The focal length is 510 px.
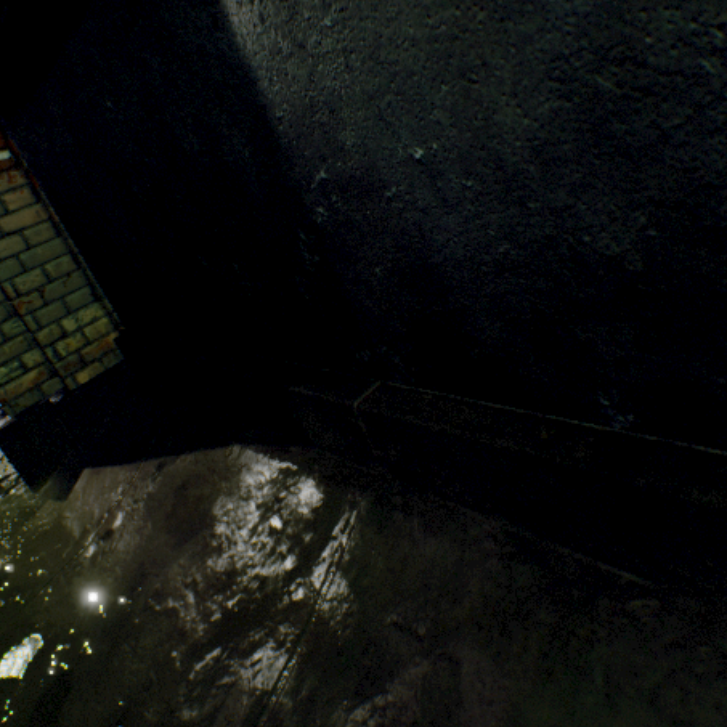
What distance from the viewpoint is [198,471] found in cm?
194

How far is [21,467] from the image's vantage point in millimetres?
2648

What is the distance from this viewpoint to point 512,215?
0.82m

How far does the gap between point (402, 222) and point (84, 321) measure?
2.30m

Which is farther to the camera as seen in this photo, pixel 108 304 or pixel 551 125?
pixel 108 304

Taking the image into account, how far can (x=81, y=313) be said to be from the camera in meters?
2.66

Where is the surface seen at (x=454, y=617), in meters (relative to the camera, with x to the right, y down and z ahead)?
(0.18, 0.50, 1.10)

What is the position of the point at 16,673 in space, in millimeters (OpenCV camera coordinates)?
(-1038, 912, 1614)

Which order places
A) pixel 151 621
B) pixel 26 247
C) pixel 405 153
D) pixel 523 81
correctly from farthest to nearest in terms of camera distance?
pixel 26 247, pixel 151 621, pixel 405 153, pixel 523 81

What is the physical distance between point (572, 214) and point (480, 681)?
848 millimetres

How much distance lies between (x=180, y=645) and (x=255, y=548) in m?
0.33

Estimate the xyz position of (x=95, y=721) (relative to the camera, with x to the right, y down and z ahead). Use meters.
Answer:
(-0.73, 0.96, 1.49)

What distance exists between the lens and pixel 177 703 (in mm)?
1415

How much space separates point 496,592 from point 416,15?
3.41 ft

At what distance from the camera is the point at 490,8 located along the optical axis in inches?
25.7

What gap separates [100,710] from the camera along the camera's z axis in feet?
4.96

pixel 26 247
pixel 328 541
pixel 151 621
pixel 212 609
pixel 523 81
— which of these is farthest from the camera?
pixel 26 247

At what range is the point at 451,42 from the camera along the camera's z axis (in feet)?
2.34

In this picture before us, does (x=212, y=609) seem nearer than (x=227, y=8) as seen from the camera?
No

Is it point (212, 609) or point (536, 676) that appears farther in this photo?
point (212, 609)

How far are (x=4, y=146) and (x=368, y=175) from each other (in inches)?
90.4

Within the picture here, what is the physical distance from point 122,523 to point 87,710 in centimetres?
66

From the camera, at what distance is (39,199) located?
2447mm
